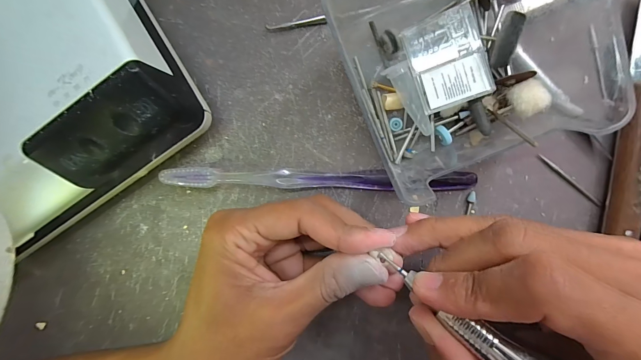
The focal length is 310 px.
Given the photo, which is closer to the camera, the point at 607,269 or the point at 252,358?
the point at 607,269

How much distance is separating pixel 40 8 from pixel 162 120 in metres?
0.10

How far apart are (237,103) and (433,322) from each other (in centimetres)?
16.7

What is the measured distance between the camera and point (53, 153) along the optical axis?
6.00 inches

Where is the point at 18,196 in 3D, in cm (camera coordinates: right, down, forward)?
(-15.2, 0.8, 15.5)

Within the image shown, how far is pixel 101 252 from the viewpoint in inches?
8.66

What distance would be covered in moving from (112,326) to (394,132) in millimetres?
234

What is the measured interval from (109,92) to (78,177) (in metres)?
0.05

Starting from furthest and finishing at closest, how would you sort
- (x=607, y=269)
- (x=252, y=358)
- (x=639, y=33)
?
(x=639, y=33) → (x=252, y=358) → (x=607, y=269)

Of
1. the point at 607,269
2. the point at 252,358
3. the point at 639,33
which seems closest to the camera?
the point at 607,269

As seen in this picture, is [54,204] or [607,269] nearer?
[607,269]

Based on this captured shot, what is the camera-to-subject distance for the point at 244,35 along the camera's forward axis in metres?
0.20

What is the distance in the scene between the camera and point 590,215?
6.86 inches

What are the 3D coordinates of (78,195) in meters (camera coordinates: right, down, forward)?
(-0.134, 0.009, 0.169)

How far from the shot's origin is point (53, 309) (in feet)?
0.74

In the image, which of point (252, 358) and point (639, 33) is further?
point (639, 33)

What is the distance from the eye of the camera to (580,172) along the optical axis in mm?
174

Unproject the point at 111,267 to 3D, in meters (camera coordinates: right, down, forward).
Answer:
(-0.149, 0.062, 0.218)

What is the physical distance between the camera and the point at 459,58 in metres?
0.15

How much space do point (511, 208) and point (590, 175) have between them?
0.04m

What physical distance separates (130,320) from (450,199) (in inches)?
9.13

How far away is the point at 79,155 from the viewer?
0.506 ft

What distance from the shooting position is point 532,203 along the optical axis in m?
0.18
